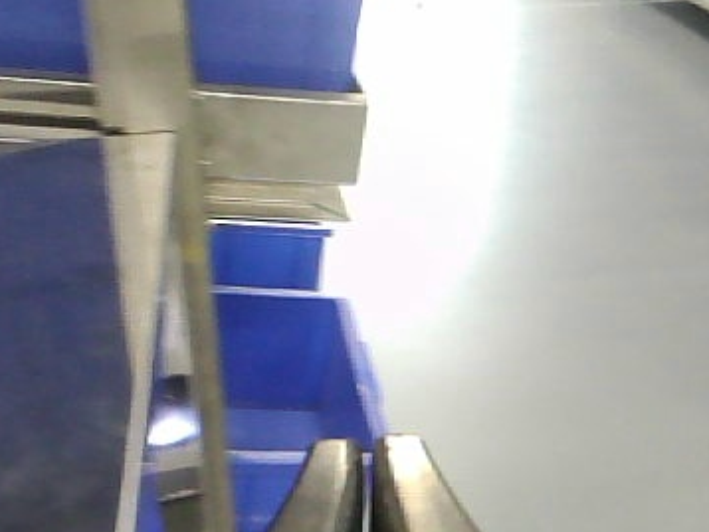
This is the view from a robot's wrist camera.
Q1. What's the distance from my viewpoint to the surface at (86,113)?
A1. 0.69 metres

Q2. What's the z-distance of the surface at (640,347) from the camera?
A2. 1.83 metres

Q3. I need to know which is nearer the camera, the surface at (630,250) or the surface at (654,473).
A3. The surface at (654,473)

